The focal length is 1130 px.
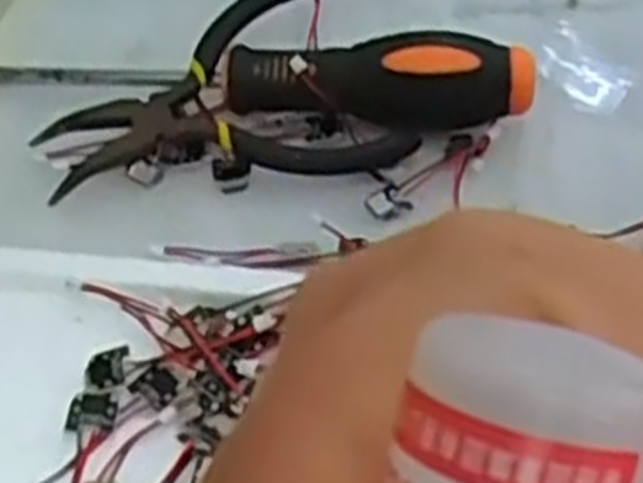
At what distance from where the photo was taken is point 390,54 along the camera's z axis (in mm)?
369

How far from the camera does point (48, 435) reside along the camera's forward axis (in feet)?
0.977

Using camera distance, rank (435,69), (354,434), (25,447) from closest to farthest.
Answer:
1. (354,434)
2. (25,447)
3. (435,69)

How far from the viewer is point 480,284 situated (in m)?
0.117

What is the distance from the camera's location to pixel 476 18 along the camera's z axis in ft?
1.429

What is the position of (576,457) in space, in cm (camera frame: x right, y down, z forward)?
(2.1, 1.8, 9.1)

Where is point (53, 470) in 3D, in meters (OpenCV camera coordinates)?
(-0.067, 0.058, 0.292)

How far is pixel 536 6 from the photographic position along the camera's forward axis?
43.5 cm

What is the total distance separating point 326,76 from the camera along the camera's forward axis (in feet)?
1.241

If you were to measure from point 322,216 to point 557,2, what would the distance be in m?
0.145

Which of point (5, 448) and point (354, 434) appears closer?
point (354, 434)

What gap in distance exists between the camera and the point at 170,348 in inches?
12.32

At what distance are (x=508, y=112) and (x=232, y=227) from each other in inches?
3.95

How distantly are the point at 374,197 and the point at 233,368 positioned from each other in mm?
93

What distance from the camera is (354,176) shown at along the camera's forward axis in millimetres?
374

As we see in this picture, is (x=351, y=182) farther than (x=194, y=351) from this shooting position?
Yes

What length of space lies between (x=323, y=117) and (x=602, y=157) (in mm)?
99

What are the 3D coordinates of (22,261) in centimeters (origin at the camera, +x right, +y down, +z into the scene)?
(-8.4, 0.6, 32.9)

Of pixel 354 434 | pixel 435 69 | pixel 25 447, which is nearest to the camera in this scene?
pixel 354 434

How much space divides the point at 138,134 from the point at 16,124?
45mm

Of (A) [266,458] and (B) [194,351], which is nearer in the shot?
(A) [266,458]

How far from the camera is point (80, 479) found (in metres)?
0.288

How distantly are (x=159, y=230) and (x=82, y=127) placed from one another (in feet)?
0.142
